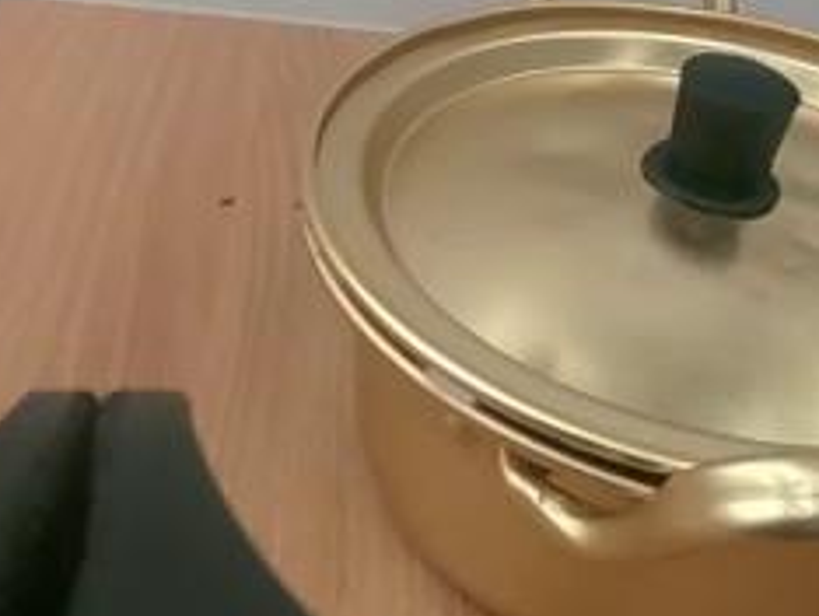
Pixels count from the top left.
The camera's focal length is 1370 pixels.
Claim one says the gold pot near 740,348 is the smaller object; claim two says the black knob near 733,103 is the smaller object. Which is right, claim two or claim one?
claim two

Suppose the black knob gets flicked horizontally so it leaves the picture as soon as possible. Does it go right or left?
right

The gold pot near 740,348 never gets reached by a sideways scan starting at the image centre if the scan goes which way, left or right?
left

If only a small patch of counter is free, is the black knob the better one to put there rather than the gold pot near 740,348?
yes

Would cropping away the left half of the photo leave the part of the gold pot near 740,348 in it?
yes

